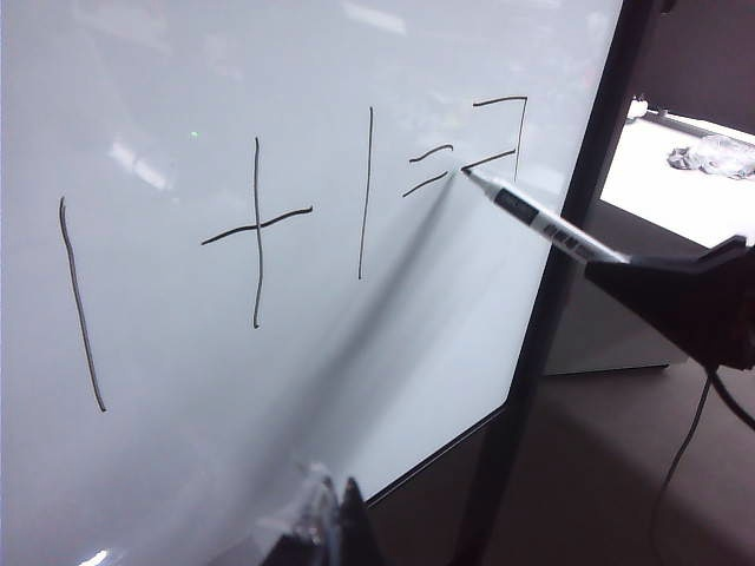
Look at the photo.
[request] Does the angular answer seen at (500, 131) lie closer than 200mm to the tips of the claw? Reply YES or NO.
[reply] NO.
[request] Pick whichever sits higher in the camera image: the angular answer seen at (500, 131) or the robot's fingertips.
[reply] The angular answer seen at (500, 131).
